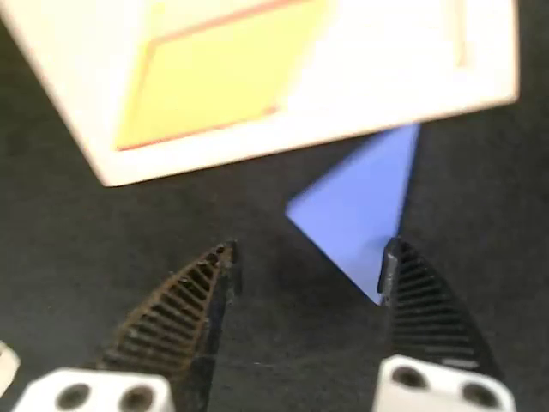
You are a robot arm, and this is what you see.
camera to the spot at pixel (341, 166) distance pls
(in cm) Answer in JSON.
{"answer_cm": 13.1}
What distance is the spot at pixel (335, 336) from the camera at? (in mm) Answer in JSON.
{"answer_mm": 172}
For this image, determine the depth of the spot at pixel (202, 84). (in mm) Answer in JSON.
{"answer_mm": 118}
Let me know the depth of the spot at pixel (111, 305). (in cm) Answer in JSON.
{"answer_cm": 18.0}
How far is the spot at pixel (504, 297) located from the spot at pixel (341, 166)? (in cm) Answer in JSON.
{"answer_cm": 8.4}
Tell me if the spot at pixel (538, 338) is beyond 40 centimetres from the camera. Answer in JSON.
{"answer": false}
